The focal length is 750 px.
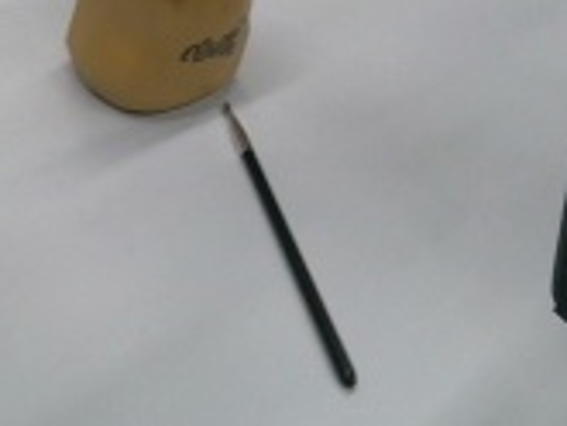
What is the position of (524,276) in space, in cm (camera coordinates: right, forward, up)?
(9.3, 31.3, -2.4)

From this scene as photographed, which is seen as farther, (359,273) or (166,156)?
(166,156)

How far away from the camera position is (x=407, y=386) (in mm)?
261

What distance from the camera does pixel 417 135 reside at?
0.366 m

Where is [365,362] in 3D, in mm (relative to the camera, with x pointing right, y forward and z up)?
(27, 264, -50)

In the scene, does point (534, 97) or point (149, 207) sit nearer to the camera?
point (149, 207)

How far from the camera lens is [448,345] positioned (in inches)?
10.96

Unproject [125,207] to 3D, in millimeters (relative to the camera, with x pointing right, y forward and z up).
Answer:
(-62, 289, 2)

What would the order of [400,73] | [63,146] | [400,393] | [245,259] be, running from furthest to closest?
[400,73] > [63,146] > [245,259] > [400,393]

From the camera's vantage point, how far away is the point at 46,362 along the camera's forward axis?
9.17 inches

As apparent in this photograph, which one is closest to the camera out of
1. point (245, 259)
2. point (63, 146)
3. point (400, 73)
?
point (245, 259)

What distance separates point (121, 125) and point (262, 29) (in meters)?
0.123

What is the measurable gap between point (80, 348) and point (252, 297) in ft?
0.211

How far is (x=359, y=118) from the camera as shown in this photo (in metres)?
0.367

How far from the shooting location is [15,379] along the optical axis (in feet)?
0.743

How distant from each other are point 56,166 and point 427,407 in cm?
16.4

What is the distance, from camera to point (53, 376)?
0.756ft

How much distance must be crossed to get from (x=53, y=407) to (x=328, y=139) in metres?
0.180

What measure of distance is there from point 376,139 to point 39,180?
158 mm

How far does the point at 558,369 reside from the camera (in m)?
0.282

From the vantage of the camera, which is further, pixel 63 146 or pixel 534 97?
pixel 534 97

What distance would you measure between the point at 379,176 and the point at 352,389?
0.112 m

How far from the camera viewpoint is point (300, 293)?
10.99 inches
